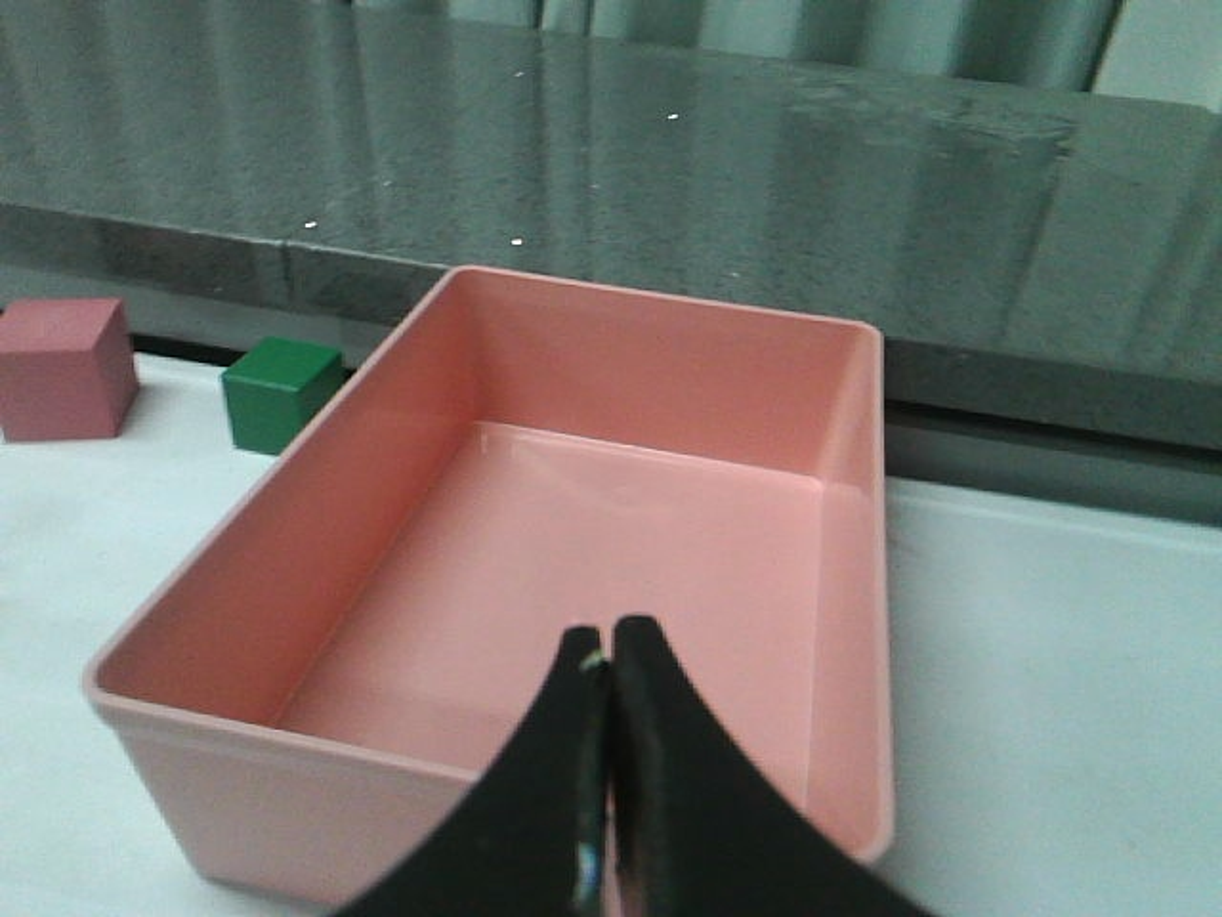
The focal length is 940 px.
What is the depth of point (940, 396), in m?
0.52
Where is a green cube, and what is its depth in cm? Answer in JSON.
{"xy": [277, 386], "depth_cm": 51.9}
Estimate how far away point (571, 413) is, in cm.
56.1
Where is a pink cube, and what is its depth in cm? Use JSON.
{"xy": [69, 383], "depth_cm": 52.8}
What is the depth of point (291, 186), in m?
0.63
